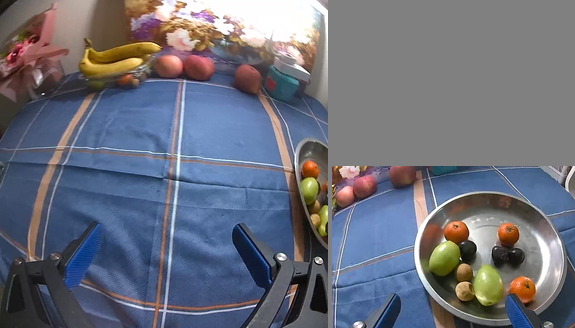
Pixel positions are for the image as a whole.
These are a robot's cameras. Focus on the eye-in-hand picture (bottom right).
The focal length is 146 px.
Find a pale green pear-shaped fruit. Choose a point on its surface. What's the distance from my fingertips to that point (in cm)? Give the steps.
Where the fingertips would meet: pixel (452, 295), depth ≈ 12.9 cm
Pale green pear-shaped fruit: pixel (487, 285), depth ≈ 16.4 cm
Forward = object depth - fingertip depth = 16.4 - 12.9 = 3.5 cm
Right of the fingertips ≈ 4.1 cm
Down from the fingertips ≈ -0.2 cm
Straight-line distance = √(forward² + right² + down²) = √(3.5² + 4.1² + (-0.2)²) = 5.4 cm
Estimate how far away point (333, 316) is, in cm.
18.6
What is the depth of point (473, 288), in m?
0.180
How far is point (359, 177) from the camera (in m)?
0.362
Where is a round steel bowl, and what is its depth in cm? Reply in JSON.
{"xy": [543, 215], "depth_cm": 21.4}
